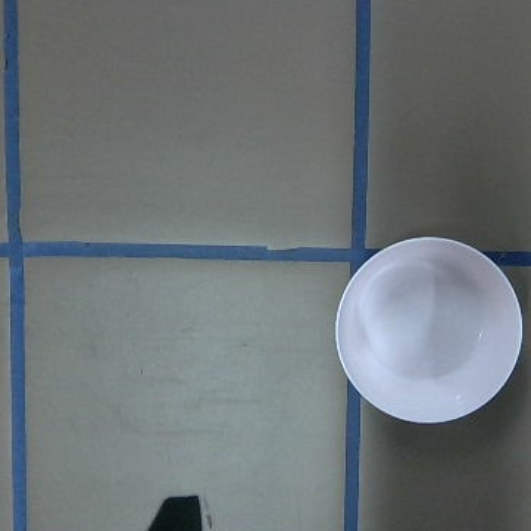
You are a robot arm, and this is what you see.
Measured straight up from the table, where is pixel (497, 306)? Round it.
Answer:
About 0.03 meters.
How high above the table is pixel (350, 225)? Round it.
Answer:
About 0.00 meters.
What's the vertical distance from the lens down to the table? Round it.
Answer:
About 0.48 meters.
